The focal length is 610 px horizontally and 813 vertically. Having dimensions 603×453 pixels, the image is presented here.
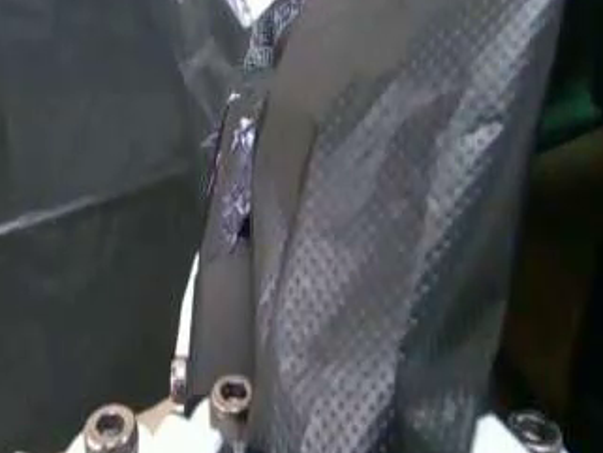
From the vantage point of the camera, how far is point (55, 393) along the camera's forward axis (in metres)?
0.381

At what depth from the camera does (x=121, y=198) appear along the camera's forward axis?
0.393 metres

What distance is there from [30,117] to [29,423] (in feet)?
0.488

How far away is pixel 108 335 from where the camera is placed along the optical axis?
0.396m

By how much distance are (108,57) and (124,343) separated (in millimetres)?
144

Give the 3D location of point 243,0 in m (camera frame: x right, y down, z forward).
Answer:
(-0.046, -0.130, 0.469)

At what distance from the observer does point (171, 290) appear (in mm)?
423

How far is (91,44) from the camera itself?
0.373 m

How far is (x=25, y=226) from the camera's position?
35.8 cm

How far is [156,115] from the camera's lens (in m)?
0.401

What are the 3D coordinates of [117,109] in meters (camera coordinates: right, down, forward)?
(-0.120, -0.057, 0.386)

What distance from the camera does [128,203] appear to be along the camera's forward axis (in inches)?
15.63

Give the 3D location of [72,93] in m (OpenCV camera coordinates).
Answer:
(-0.144, -0.063, 0.369)

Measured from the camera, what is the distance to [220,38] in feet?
1.440
